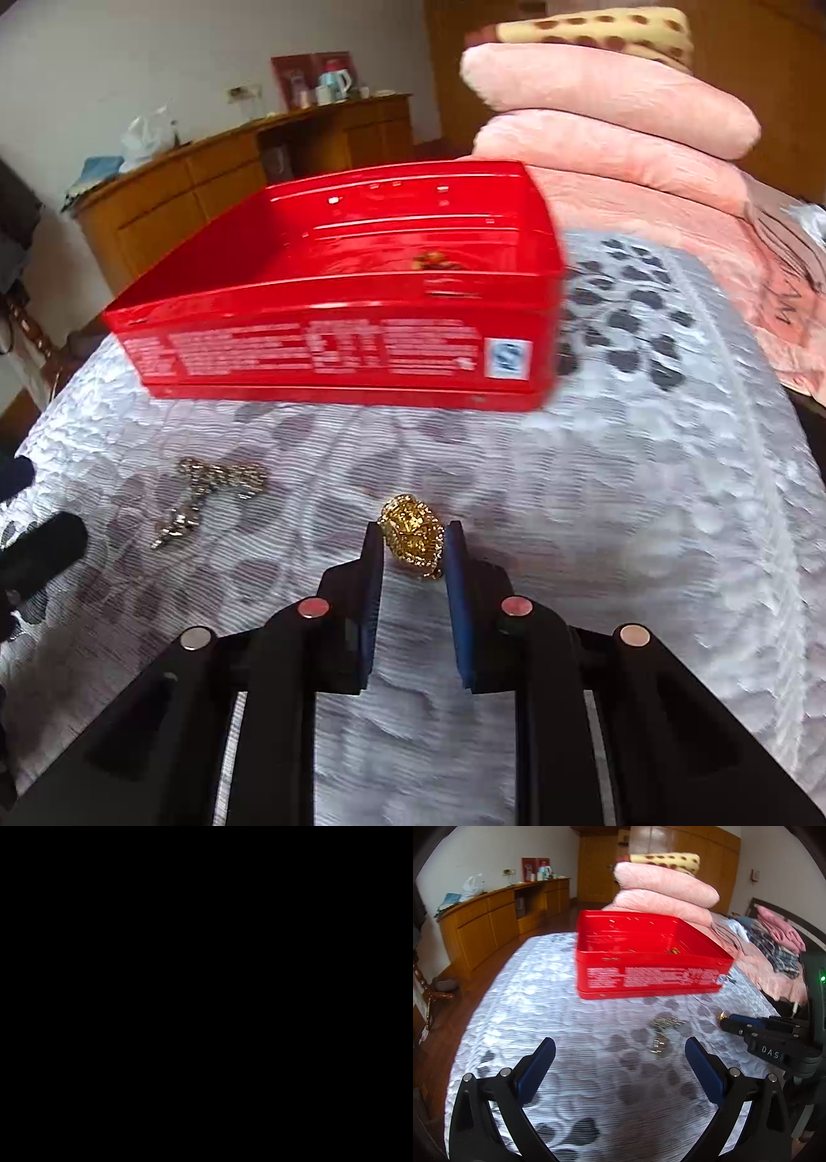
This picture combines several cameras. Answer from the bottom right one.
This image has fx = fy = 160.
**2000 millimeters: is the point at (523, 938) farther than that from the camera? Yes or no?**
No

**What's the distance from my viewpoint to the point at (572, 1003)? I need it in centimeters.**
19.7

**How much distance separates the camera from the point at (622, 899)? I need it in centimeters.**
83.2

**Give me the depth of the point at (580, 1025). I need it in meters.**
0.173

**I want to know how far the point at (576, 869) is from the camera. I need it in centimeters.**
289.2

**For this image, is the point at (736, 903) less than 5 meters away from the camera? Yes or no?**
Yes

